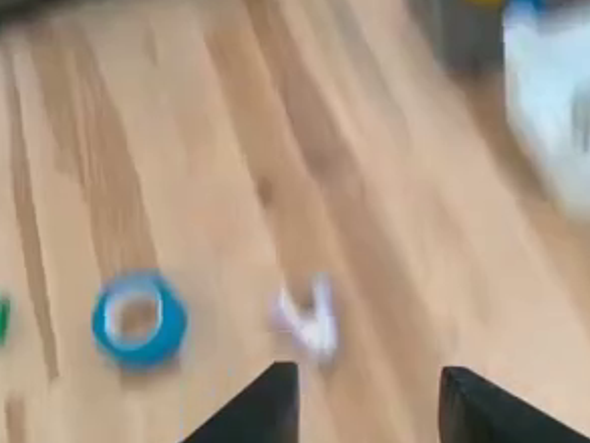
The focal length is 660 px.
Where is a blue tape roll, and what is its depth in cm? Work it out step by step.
Pixel: (139, 286)
Endpoints: (109, 283), (166, 358)
Size in the image = √((166 − 109)² + (358 − 283)²) = 94 px
Physical size ≈ 6.8 cm
Depth = focal length × physical size / size in the image = 660 × 6.8 / 94 = 47.7 cm
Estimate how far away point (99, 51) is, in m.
0.599
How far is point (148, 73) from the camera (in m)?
0.578
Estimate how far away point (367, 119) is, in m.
0.521
